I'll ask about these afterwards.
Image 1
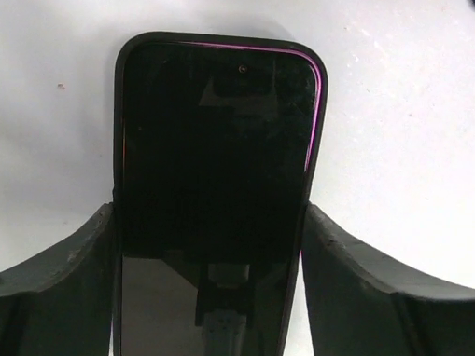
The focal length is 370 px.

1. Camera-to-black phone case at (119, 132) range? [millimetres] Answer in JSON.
{"result_mm": 126}
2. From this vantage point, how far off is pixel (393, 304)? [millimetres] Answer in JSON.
{"result_mm": 67}
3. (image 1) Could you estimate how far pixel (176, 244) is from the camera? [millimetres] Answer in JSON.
{"result_mm": 142}
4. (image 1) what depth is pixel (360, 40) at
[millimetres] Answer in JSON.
{"result_mm": 135}
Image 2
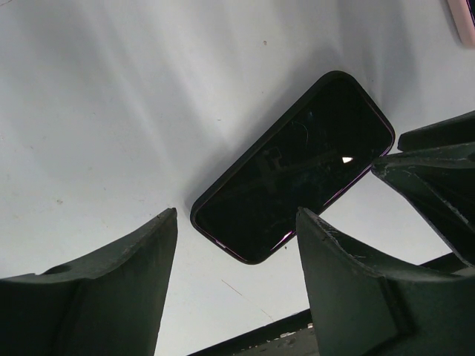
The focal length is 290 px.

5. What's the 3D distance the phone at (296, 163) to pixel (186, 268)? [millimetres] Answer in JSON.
{"result_mm": 127}
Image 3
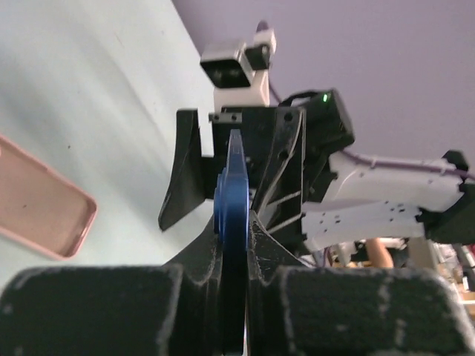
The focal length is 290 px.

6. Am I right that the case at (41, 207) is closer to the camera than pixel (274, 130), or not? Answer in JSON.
{"result": false}
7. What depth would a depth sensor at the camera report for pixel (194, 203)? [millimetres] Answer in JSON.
{"result_mm": 288}
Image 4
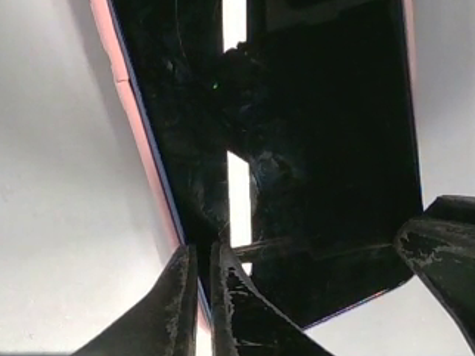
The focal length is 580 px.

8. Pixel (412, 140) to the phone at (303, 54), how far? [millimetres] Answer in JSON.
{"result_mm": 46}
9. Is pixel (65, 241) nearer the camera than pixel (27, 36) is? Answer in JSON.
{"result": false}
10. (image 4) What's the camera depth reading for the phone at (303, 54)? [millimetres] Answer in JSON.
{"result_mm": 140}
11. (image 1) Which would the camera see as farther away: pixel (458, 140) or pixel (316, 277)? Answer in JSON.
{"result": "pixel (458, 140)"}
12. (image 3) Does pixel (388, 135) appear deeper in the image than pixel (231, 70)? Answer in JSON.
{"result": true}
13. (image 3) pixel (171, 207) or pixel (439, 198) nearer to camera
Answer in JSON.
{"result": "pixel (171, 207)"}
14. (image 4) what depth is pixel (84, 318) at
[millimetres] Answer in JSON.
{"result_mm": 162}
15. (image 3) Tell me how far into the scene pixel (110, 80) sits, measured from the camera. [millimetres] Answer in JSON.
{"result_mm": 412}
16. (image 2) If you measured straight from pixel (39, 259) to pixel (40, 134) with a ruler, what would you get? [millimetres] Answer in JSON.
{"result_mm": 103}
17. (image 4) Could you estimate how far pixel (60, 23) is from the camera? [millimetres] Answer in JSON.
{"result_mm": 130}
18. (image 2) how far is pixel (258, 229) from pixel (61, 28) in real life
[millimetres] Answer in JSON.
{"result_mm": 181}
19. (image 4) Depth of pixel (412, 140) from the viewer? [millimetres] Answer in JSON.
{"result_mm": 165}
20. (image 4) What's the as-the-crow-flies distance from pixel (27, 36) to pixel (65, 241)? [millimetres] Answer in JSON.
{"result_mm": 53}
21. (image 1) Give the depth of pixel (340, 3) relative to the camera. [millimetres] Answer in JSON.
{"result_mm": 131}
